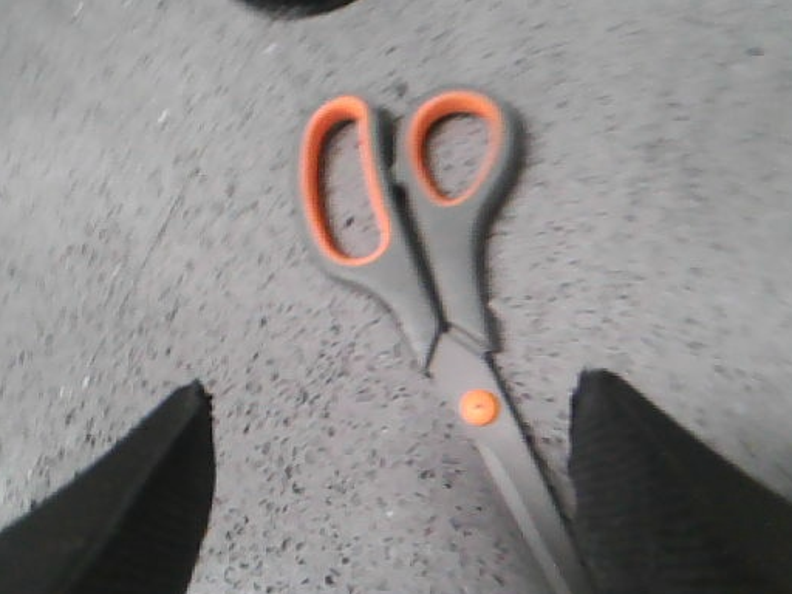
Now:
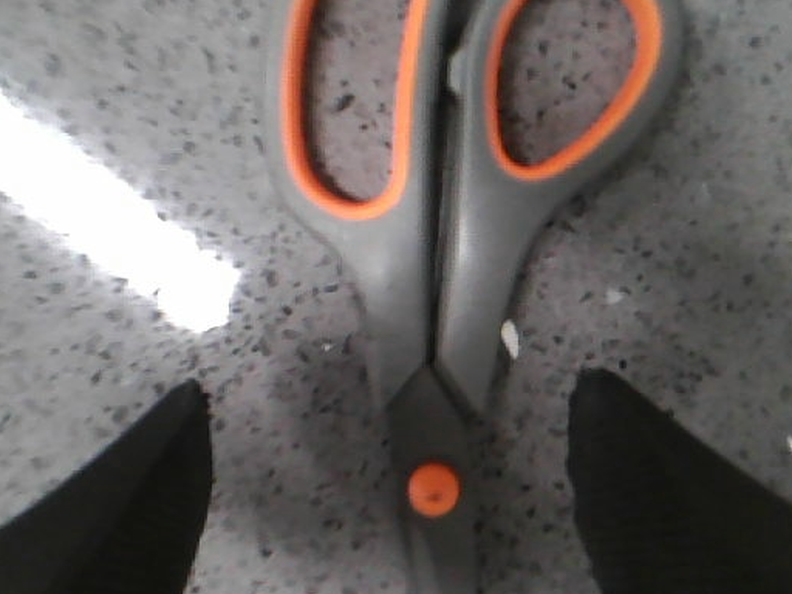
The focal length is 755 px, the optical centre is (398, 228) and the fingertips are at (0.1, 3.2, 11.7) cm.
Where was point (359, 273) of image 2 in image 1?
[382, 291]
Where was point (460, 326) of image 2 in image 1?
[454, 298]
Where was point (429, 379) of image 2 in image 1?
[448, 339]
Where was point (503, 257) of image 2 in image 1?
[460, 245]
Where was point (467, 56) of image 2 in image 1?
[400, 162]
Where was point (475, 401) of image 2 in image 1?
[483, 340]
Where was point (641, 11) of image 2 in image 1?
[487, 111]
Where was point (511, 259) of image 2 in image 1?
[467, 248]
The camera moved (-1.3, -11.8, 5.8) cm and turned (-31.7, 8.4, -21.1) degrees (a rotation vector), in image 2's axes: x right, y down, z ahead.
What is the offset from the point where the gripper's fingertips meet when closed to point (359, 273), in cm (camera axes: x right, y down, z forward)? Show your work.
In image 1: (382, 291)
Lens distortion: small
Corrected for the turn = (382, 291) rotated by (31.7, -8.4, 21.1) degrees = (322, -183)
Disparity in y = -183 - 273 = -456 px
Pixels from centre = -183 - 228 = -411 px
Depth = (focal length · move down - pixels from centre · move ahead) / disparity = (755 · (-11.8) - (-411) · 5.8) / (-456) = (-8909 - (-2383.8)) / (-456) = -6525.2 / (-456) = 14.3 cm
Right of the camera = (x - centre x) · depth / focal length = (359 - 398) · 14.3 / 755 = -0.7 cm
Down from the camera = (y - centre y) · depth / focal length = (273 - 228) · 14.3 / 755 = 0.9 cm
From the fingertips = (right, down, depth) - fingertips = (-0.7, 0.9, 14.3) - (0.1, 3.2, 11.7) = (-0.8, -2.3, 2.6) cm
If I closed now, would that point be between the fingertips? no
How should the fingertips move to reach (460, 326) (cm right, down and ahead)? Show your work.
In image 1: (454, 298)
Lens distortion: small
Corrected for the turn = (454, 298) rotated by (31.7, -8.4, 21.1) degrees = (395, -141)
Disparity in y = -141 - 326 = -467 px
Pixels from centre = -141 - 228 = -369 px
Depth = (focal length · move down - pixels from centre · move ahead) / disparity = (755 · (-11.8) - (-369) · 5.8) / (-467) = (-8909 - (-2140.2)) / (-467) = -6768.8 / (-467) = 14.5 cm
Right of the camera = (x - centre x) · depth / focal length = (460 - 398) · 14.5 / 755 = 1.2 cm
Down from the camera = (y - centre y) · depth / focal length = (326 - 228) · 14.5 / 755 = 1.9 cm
From the fingertips = (right, down, depth) - fingertips = (1.2, 1.9, 14.5) - (0.1, 3.2, 11.7) = (1.1, -1.3, 2.8) cm
If I closed now, would that point be between the fingertips? no
